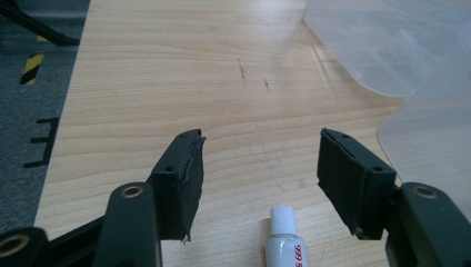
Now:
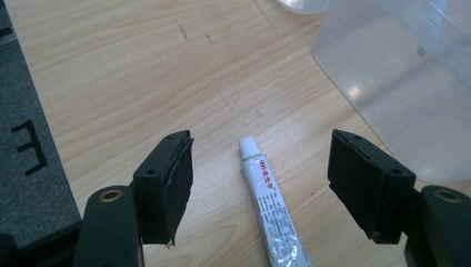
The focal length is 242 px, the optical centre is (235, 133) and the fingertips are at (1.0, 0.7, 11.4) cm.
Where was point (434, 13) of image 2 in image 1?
out of view
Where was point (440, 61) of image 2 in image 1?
out of view
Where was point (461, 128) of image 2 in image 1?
out of view
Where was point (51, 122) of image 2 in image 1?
[67, 109]
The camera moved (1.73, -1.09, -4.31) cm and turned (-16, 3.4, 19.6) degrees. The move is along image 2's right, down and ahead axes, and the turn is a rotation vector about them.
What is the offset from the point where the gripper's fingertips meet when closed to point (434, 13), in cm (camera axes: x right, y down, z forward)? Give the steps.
Match in image 1: out of view, so can't triangulate
Estimated depth ≈ 13.3 cm
Right of the camera ≈ 11.1 cm
Down from the camera ≈ -6.6 cm
From the fingertips = (right, down, depth) - fingertips = (11.1, -6.6, 13.3) - (1.0, 0.7, 11.4) = (10.1, -7.3, 1.9) cm
Would closing now pinch that exact spot? no
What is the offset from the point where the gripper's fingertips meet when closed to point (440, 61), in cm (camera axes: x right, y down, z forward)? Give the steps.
Match in image 1: out of view, so can't triangulate
Estimated depth ≈ 14.1 cm
Right of the camera ≈ 12.1 cm
Down from the camera ≈ -4.2 cm
From the fingertips = (right, down, depth) - fingertips = (12.1, -4.2, 14.1) - (1.0, 0.7, 11.4) = (11.1, -4.9, 2.7) cm
Would closing now pinch that exact spot? no
